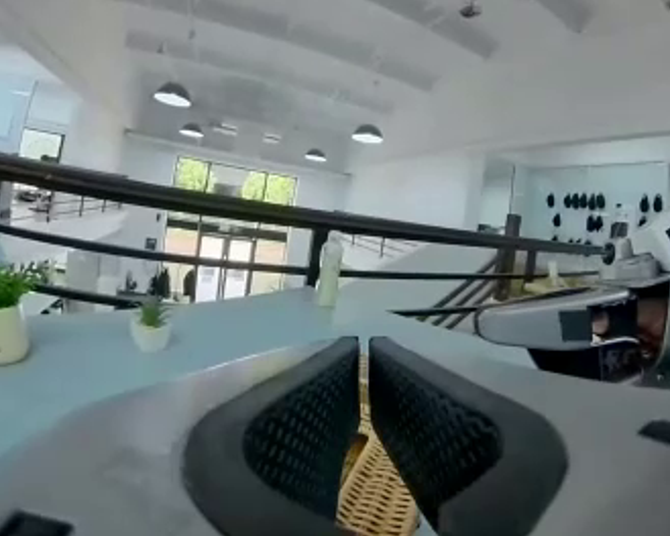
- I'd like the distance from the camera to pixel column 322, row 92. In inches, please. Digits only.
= 209
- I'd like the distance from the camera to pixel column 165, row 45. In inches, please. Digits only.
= 159
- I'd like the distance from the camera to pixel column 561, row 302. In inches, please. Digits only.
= 7
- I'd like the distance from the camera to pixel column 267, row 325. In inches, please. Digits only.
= 28
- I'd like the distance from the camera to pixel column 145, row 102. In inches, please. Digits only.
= 215
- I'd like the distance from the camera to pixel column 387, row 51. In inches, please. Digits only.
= 160
